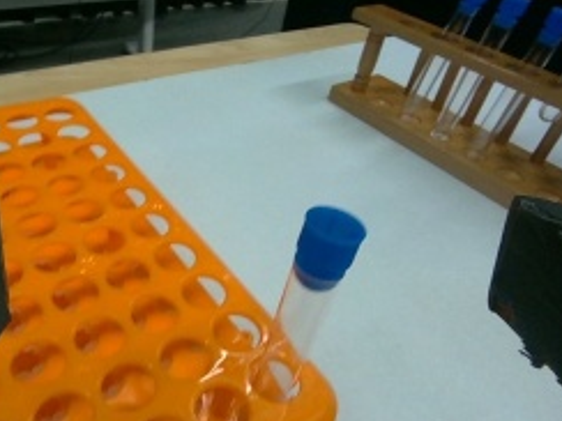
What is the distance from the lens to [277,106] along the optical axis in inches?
17.46

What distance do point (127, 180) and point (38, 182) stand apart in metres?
0.044

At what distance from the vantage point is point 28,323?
17.4 centimetres

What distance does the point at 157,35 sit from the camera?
210.8 centimetres

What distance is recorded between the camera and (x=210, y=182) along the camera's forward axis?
339mm

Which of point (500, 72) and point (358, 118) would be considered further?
point (358, 118)

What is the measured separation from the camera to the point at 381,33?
416 mm

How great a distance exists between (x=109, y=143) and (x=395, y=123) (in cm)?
25.1

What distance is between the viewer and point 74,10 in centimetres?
203.2

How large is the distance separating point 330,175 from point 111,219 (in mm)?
193

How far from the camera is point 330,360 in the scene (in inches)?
9.79

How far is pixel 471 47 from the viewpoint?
38.6cm

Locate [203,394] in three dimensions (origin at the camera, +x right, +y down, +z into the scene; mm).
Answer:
(-26, 62, 167)

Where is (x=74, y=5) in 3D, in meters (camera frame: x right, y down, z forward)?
(-0.888, -0.889, 2.024)

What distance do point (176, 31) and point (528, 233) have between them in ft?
7.605

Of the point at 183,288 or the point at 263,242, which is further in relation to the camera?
the point at 263,242

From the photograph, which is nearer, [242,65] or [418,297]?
[418,297]

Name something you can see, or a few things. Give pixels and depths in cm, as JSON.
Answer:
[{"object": "orange rack", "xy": [61, 251], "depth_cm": 20.1}, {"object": "wooden rack", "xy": [505, 162], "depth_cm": 41.1}]
